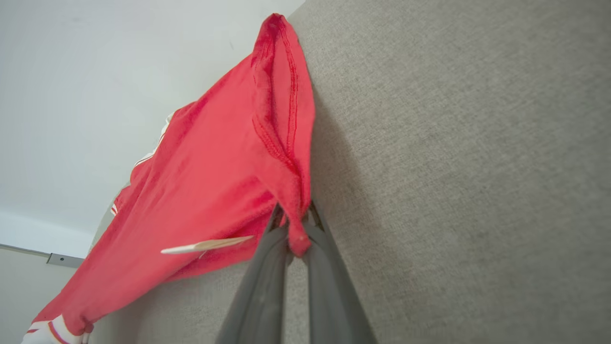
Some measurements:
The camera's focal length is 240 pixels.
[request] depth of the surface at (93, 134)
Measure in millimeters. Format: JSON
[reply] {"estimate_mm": 657}
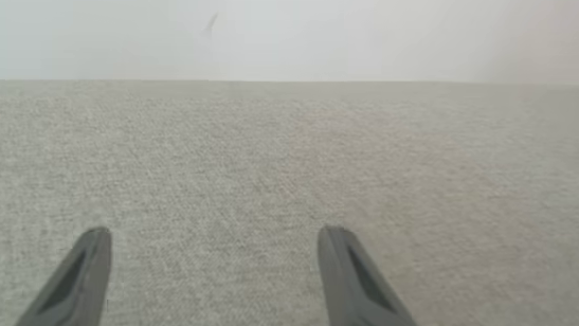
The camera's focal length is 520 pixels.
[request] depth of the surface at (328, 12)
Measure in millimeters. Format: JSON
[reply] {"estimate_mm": 559}
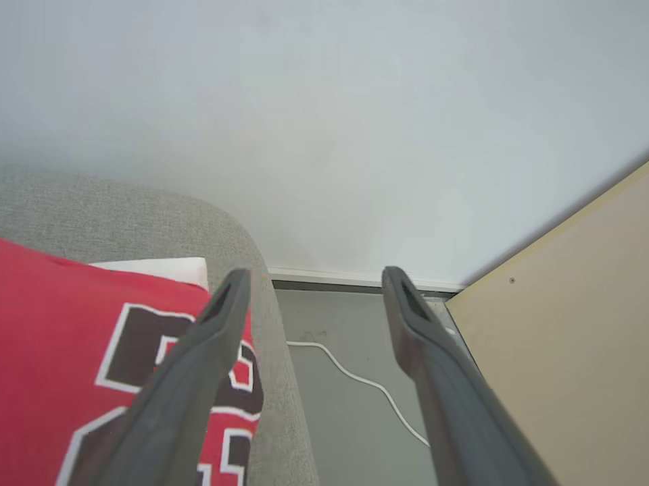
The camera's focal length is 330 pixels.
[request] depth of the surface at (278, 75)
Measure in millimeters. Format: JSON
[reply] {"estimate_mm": 389}
